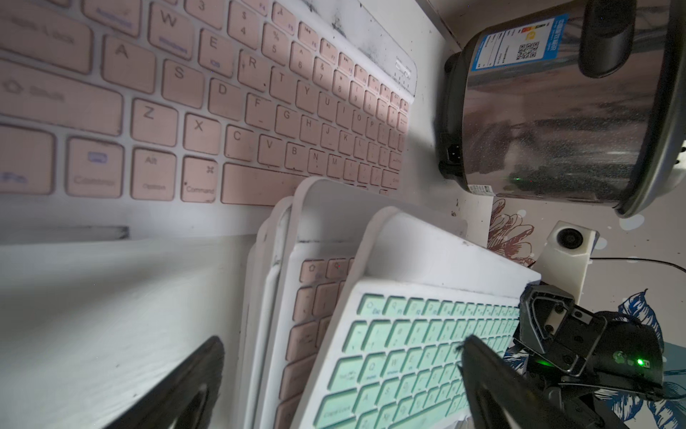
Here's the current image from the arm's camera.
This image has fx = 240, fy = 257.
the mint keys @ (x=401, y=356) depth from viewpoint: 12 centimeters
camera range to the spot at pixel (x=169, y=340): 11 centimeters
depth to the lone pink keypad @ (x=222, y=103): 11 centimeters
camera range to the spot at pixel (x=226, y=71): 11 centimeters
